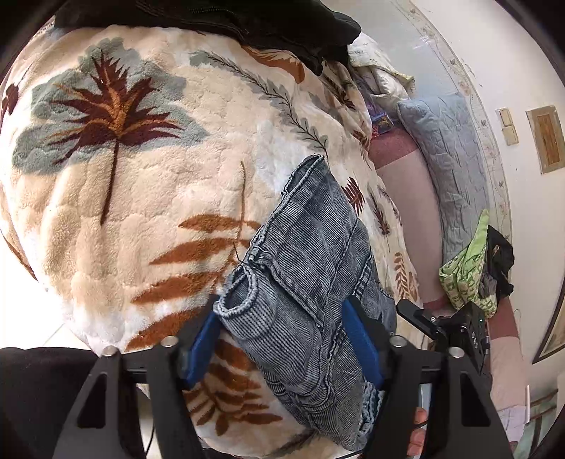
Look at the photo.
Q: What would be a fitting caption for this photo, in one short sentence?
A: A gripper reaches for a piece of denim clothing on a leaf-patterned blanket.
Q: Which of these two is further from the camera: point 412,266, point 141,204?
A: point 412,266
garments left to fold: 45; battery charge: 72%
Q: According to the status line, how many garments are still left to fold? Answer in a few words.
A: 45 garments
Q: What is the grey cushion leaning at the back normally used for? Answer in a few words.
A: Resting or leaning on
Q: I'd like the distance from the camera to the grey quilted pillow at 445,159. Report lengths in cm.
A: 51.6
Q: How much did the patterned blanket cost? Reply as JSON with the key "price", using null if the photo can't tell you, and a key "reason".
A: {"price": null, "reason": "The photo doesn't show what the blanket cost."}
